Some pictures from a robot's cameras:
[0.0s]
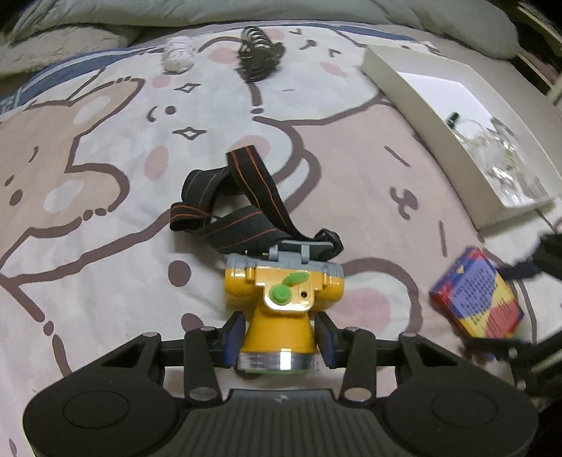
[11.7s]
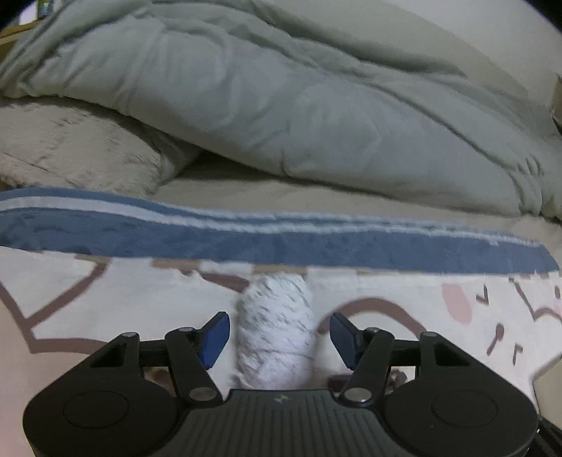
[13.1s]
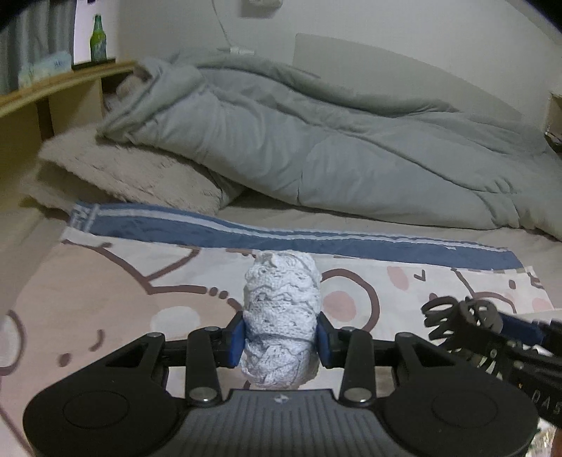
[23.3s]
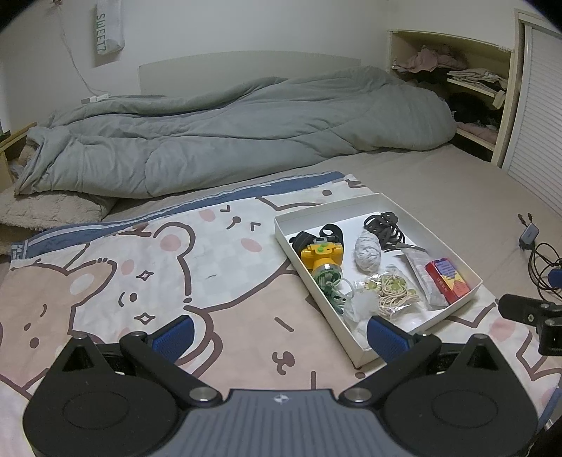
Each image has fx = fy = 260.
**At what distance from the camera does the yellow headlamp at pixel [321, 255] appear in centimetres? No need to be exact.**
Roughly 42cm.

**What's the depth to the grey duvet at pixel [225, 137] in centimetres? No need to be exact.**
Roughly 73cm.

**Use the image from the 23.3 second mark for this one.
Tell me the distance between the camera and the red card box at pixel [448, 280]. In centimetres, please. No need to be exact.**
Roughly 38cm.

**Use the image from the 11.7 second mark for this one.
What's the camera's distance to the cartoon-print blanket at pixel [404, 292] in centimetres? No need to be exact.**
Roughly 20cm.

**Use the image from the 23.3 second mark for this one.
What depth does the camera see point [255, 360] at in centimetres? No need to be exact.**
Roughly 33cm.

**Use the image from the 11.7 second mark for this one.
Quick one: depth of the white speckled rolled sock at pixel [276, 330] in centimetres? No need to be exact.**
Roughly 15cm.

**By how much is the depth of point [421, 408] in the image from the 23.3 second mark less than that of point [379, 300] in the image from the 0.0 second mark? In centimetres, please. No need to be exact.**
14cm.

